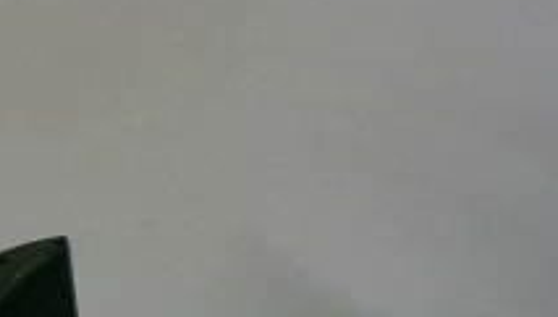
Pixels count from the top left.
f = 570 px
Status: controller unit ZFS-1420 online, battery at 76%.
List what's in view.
Just a plain grey surface and a dark angular piece, probably a gripper finger, in the lower left corner.
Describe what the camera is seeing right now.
A plain, slightly blurry grey surface fills nearly the whole view, with a dark angular part poking in at the bottom left.
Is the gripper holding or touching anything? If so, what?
Nothing that can be seen
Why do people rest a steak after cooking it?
Resting lets the juices settle back through the meat, so less runs out when it's cut.
How far is the spot at pixel 491,111 from me, looking through this camera in m? Number only.
0.163
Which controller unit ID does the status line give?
ZFS-1420
How far does the camera sit from the point at 334,85 in m? Number only.
0.184
Quick one: the spot at pixel 189,79 or the spot at pixel 213,171, which is farther out from the camera?
spot at pixel 189,79
Camera-to-spot at pixel 77,286 range in m? Number only.
0.154
